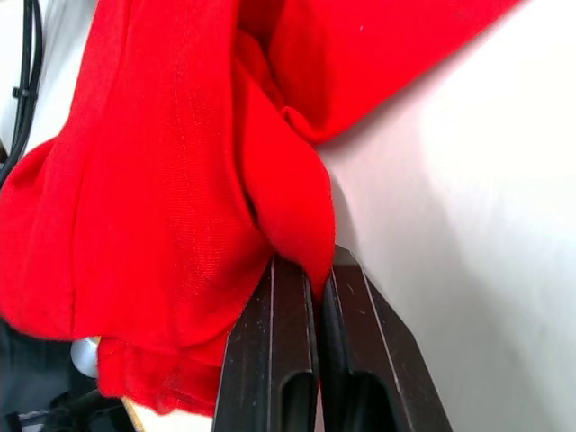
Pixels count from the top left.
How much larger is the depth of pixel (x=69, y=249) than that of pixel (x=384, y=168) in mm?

about 43 mm

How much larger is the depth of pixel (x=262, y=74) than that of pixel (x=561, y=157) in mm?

about 25 mm

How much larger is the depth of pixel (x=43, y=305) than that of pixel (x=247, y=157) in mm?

about 52 mm

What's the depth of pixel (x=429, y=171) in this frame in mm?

about 90 mm

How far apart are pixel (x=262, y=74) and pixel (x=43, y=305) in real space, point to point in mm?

about 123 mm

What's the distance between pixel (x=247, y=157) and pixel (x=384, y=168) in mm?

about 37 mm

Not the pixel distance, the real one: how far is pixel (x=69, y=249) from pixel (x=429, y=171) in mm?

about 135 mm

